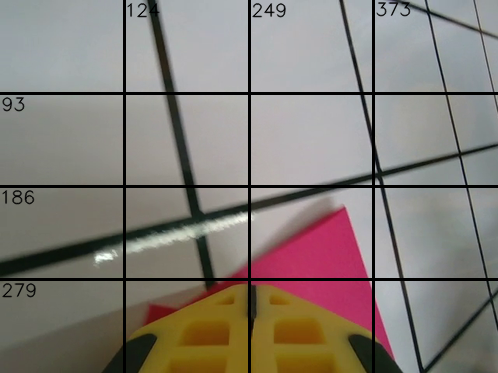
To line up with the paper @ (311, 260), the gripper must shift right.
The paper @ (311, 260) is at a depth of 4.6 inches.
